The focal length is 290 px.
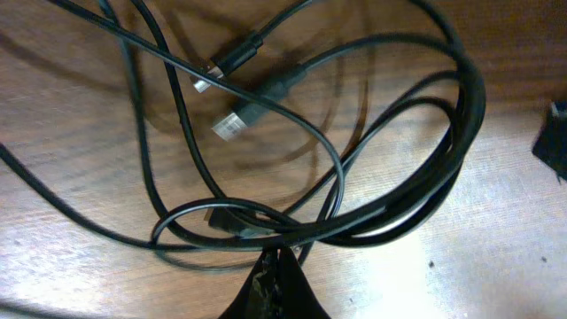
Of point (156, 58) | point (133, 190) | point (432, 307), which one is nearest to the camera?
point (156, 58)

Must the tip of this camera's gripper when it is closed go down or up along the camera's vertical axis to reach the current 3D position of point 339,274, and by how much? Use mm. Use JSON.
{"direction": "down", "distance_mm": 44}

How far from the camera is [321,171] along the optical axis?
0.161 metres

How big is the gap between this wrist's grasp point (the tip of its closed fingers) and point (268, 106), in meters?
0.070

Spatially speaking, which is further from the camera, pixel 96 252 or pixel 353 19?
pixel 96 252

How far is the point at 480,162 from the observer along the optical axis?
0.589 ft

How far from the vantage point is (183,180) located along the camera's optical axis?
0.149 metres

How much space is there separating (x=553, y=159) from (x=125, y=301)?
280 millimetres

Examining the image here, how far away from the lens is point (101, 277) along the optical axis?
0.162 metres

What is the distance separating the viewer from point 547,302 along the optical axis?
0.833 feet

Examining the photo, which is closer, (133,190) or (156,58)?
(156,58)

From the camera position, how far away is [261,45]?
0.131 m

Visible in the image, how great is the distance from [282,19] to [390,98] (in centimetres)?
6.9

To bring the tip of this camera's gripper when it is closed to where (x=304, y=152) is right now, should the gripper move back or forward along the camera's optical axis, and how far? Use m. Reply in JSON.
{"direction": "forward", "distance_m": 0.060}

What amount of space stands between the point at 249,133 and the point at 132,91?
0.056m

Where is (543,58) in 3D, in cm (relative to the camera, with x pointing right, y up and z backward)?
(14.5, 5.7, -16.0)

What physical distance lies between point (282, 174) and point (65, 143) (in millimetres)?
104

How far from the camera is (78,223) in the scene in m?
0.147

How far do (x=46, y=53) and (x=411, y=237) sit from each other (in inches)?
8.69

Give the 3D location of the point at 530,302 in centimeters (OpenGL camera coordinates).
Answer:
(21.6, -12.5, -25.0)

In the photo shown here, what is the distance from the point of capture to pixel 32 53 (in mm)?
116

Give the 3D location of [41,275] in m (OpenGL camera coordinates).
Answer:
(-0.132, -0.062, -0.154)

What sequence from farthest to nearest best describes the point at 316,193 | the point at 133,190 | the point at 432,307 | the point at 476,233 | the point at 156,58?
the point at 432,307 > the point at 476,233 > the point at 316,193 > the point at 133,190 > the point at 156,58

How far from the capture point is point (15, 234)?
14.3cm

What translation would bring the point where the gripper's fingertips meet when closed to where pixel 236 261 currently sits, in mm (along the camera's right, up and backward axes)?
(-28, -28, -79)

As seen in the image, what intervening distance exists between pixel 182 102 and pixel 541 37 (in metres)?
0.191
